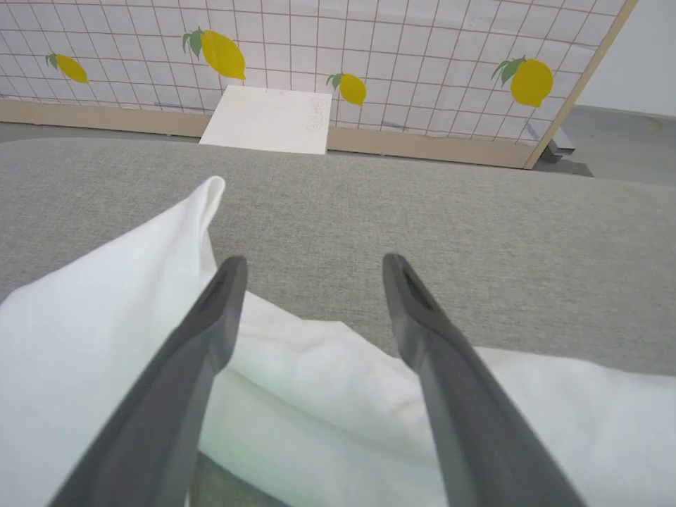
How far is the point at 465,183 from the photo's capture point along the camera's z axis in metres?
0.246

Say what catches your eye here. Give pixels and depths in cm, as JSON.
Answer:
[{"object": "lemon-patterned panel", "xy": [344, 43], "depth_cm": 60.7}, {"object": "white box", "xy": [267, 120], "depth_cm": 62.1}, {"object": "fabric", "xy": [62, 365], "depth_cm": 13.0}]

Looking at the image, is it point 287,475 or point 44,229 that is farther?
point 44,229

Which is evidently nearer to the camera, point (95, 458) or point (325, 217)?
point (95, 458)

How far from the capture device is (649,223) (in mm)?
233

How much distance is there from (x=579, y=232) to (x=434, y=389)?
7.77 inches

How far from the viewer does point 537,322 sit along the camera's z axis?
173 millimetres

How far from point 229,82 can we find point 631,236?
689mm

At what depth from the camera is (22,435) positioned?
0.116 metres

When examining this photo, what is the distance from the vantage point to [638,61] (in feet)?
2.636

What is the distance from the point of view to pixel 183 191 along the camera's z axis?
0.685 feet

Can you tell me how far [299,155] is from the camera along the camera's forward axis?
0.812 feet

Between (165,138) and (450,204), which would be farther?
(165,138)

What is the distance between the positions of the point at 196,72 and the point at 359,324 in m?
0.696

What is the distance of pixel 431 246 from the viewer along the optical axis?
197mm

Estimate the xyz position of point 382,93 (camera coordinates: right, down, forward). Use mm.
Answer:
(89, -321, 683)

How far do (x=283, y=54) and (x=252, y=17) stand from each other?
8.2cm

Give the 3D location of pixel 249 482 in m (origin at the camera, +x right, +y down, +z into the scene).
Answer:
(-0.031, 0.081, 0.119)
